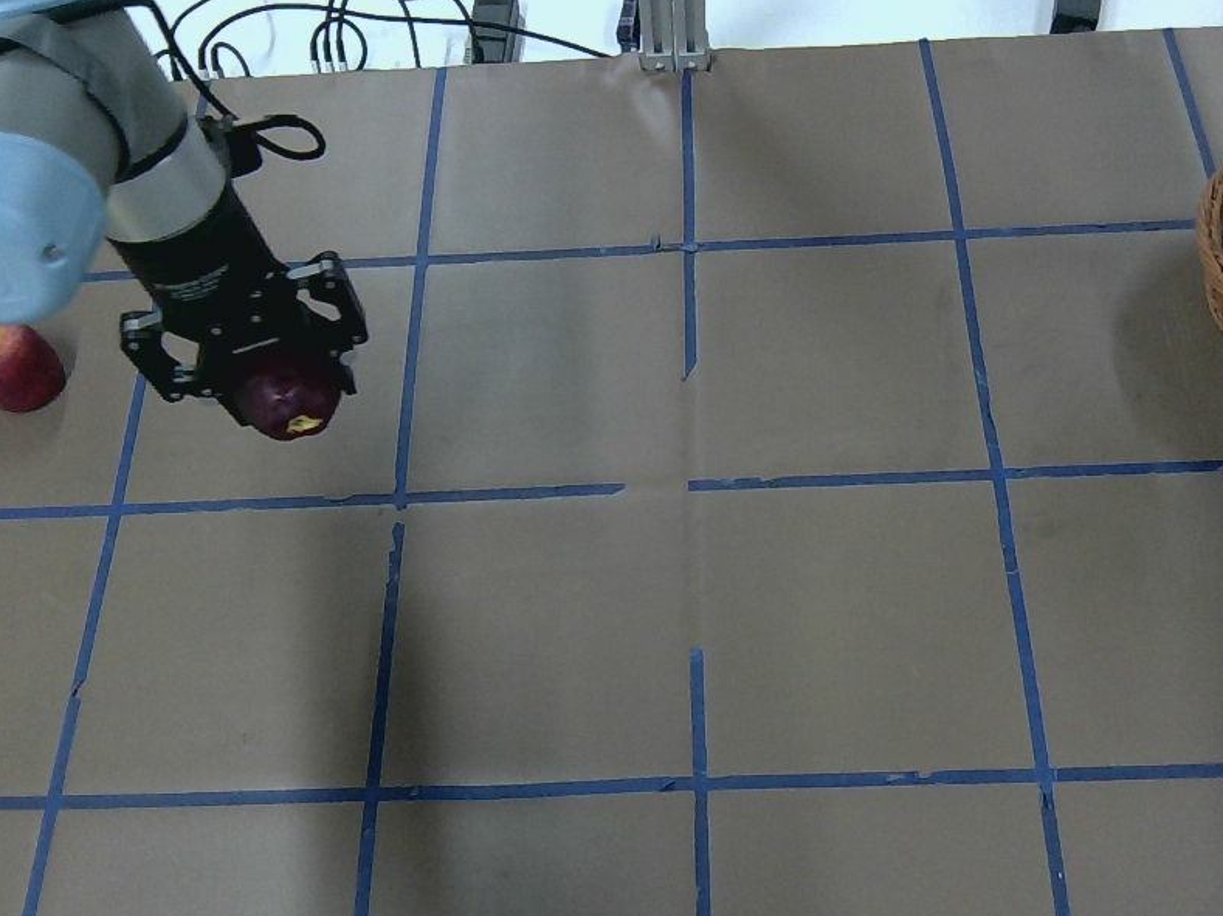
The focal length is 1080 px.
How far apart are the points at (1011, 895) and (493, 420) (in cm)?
54.2
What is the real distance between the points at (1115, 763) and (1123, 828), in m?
0.045
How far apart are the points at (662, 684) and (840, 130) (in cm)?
56.2
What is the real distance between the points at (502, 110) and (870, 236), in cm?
38.2
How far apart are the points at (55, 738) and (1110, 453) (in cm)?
85.6
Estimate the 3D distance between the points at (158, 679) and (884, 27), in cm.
96.8
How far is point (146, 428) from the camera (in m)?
0.939
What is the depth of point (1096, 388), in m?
0.903
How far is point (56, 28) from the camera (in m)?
0.472
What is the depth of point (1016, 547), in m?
0.846
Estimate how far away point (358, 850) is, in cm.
77.6
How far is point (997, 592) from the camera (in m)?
0.833
